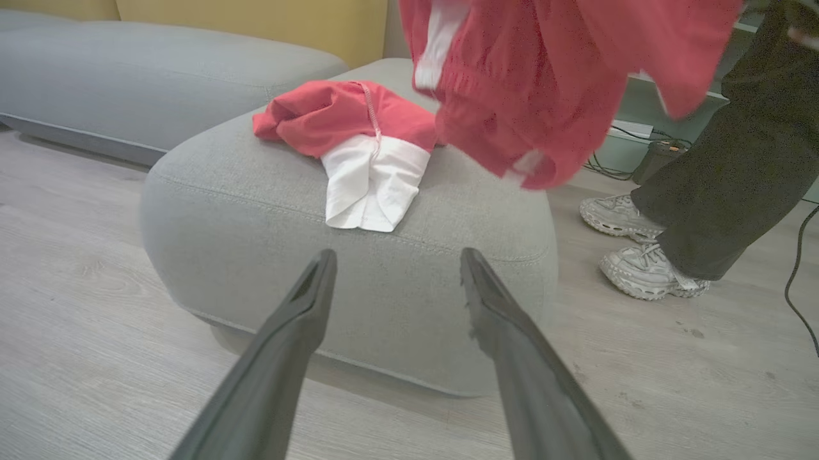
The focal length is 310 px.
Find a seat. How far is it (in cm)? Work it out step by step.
Pixel: (255, 211)
Edge pixels: (147, 180), (554, 301)
Span in pixels = √((554 - 147)² + (301 - 180)²) = 425 px
True span ≈ 55.6 cm
Depth = focal length × true span / span in pixels = 310 × 55.6 / 425 = 40.6 cm
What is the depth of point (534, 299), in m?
0.36
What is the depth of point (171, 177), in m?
0.41
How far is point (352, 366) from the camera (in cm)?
57.9
